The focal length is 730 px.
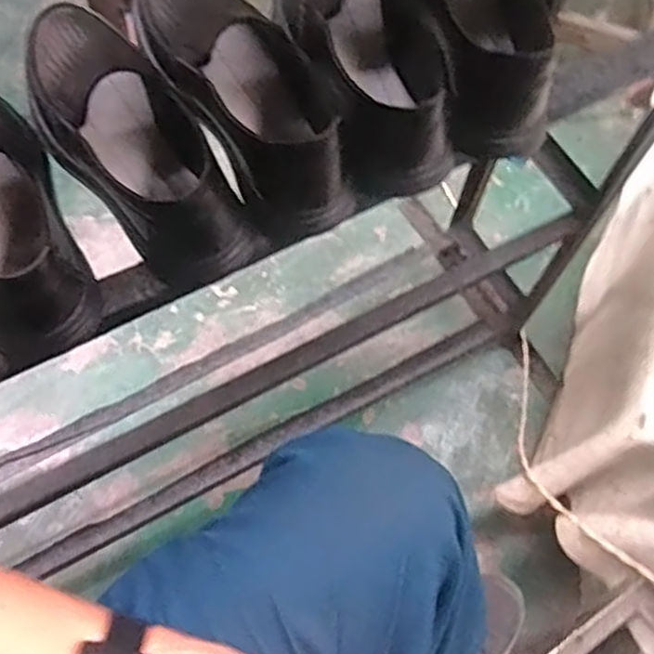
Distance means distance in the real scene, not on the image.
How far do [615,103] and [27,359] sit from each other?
1303 millimetres

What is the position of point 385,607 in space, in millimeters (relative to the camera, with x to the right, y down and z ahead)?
(31, 151, 392)

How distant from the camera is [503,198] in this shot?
1382 mm

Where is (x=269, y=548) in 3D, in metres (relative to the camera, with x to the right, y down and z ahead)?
(-0.033, 0.126, 0.412)

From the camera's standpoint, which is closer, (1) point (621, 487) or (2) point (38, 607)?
(2) point (38, 607)

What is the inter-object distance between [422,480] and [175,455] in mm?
799

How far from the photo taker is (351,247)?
1.329 metres

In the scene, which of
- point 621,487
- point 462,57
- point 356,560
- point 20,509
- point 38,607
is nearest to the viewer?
point 38,607

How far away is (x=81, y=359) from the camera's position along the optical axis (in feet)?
3.942

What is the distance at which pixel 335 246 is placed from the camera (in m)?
1.323

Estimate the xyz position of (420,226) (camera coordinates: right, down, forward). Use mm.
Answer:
(170, -185, 1354)

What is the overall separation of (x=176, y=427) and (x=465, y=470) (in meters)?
0.557

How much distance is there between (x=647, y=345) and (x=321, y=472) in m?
0.639

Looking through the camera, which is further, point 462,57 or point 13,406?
point 13,406

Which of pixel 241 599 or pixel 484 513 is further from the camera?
pixel 484 513

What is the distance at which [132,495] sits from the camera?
3.707 feet

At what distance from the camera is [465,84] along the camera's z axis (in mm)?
551

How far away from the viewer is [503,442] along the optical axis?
118.5 cm

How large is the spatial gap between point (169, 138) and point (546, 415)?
84.4cm

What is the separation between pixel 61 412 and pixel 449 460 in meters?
0.629

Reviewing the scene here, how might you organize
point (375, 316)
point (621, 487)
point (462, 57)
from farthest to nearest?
point (621, 487)
point (375, 316)
point (462, 57)

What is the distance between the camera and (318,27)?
21.18 inches

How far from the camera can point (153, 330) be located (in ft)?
4.056
